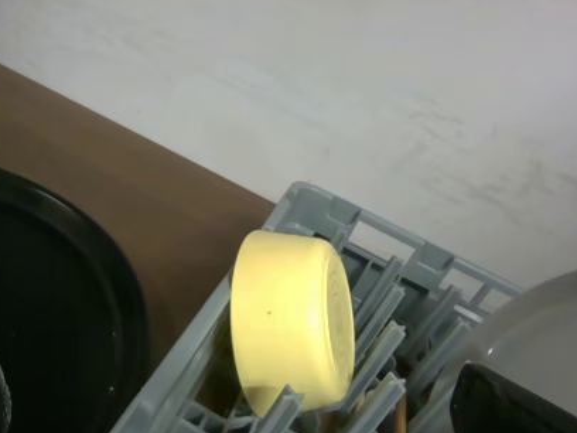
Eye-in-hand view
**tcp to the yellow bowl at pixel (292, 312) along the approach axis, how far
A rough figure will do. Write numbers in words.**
Five inches

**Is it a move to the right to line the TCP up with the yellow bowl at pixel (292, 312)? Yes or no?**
Yes

